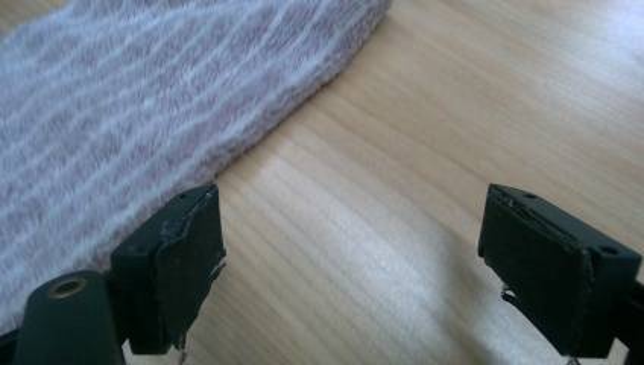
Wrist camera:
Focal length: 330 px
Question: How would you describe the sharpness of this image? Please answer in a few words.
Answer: Somewhat soft and grainy

Question: For my depth test, please say which of the towel at (x=154, y=114) and the surface at (x=570, y=35) is the farther object.
Answer: It would be the surface at (x=570, y=35).

Question: Which is the more distant of the surface at (x=154, y=181) and the surface at (x=289, y=131)?
Answer: The surface at (x=289, y=131) is farther.

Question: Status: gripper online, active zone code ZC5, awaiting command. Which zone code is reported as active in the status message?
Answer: The active zone code is ZC5.

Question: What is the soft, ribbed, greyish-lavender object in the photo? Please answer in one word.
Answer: Towel

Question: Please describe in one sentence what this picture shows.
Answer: The picture shows a fuzzy, ribbed, greyish-lavender cloth lying on a light wooden surface, with two black gripper fingers visible at the lower left and right.

